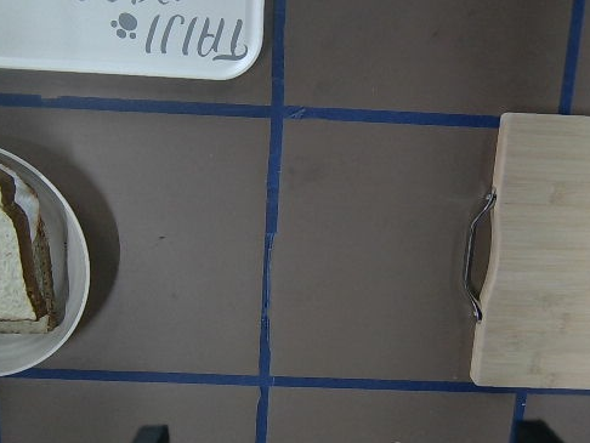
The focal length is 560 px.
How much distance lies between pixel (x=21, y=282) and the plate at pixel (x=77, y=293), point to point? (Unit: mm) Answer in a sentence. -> The distance from pixel (x=21, y=282) to the plate at pixel (x=77, y=293) is 44 mm.
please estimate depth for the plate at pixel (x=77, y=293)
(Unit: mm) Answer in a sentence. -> In camera coordinates, the plate at pixel (x=77, y=293) has a depth of 474 mm.
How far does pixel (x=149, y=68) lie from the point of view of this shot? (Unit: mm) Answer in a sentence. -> Measured from the camera, pixel (x=149, y=68) is 452 mm away.
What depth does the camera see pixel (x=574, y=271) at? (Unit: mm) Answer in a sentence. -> From the lens, pixel (x=574, y=271) is about 476 mm away.
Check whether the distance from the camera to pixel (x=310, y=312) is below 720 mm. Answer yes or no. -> Yes
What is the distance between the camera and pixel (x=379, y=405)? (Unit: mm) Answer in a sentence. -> Relative to the camera, pixel (x=379, y=405) sits at a depth of 516 mm.
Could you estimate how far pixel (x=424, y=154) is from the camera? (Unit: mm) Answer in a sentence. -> Pixel (x=424, y=154) appears at a camera distance of 470 mm.
